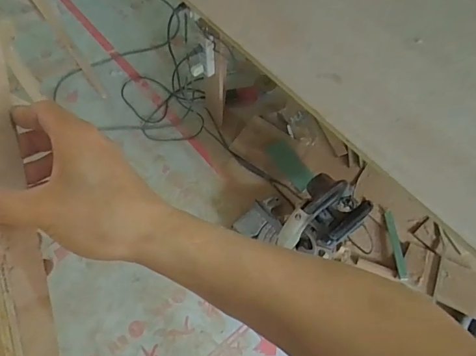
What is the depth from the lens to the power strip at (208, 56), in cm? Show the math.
Edge pixels: (205, 37), (211, 76)
Physical size across the view ≈ 13.4 cm
Size in pixels = √((211 - 205)² + (76 - 37)²) = 39 px
Focal length ≈ 390 px
Distance = focal length × physical size / size in pixels = 390 × 13.4 / 39 = 134.0 cm
